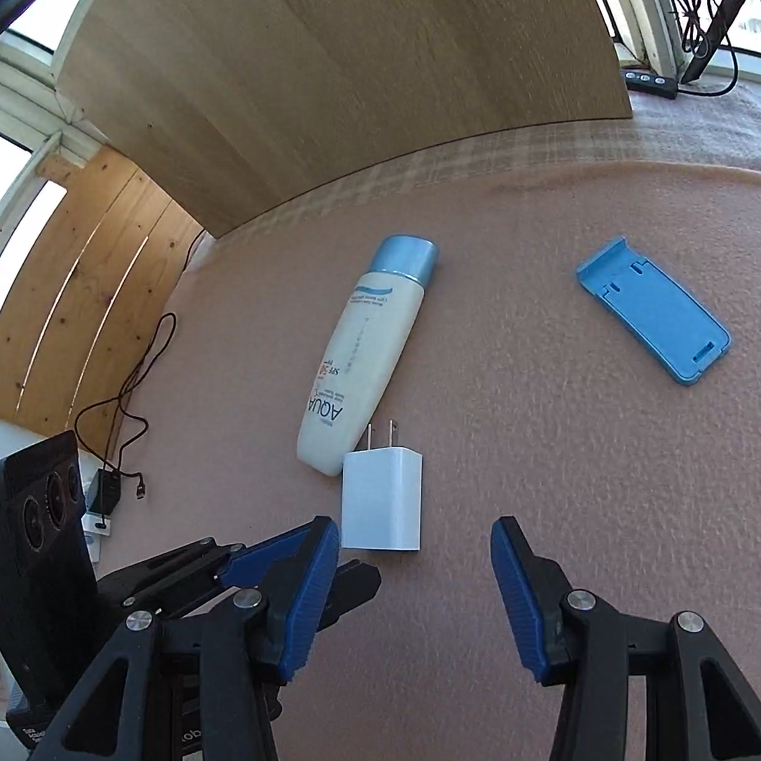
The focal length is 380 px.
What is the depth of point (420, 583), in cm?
16.8
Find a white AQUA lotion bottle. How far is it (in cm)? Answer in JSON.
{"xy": [368, 339], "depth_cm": 19.3}
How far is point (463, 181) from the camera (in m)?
0.234
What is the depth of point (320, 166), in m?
0.319
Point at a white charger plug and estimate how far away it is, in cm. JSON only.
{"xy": [381, 479], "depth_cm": 16.9}
